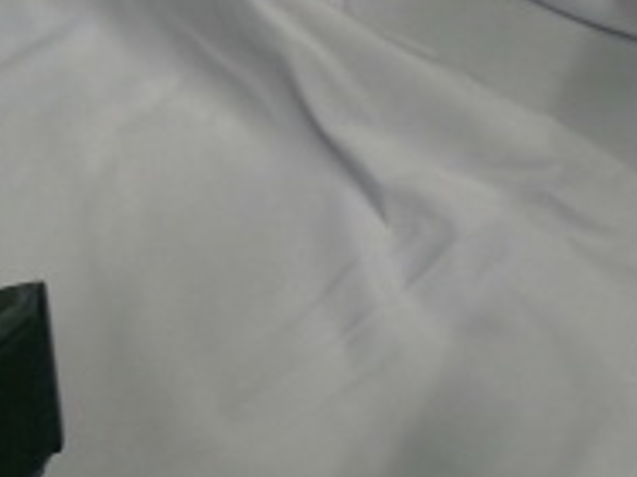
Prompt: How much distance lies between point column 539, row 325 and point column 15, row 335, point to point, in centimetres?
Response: 14.9 centimetres

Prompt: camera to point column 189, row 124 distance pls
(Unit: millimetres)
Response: 230 millimetres

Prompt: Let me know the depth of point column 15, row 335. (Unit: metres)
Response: 0.080 metres

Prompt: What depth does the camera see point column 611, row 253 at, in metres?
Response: 0.211 metres

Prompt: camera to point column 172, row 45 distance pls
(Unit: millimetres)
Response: 249 millimetres

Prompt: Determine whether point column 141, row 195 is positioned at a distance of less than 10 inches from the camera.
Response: yep

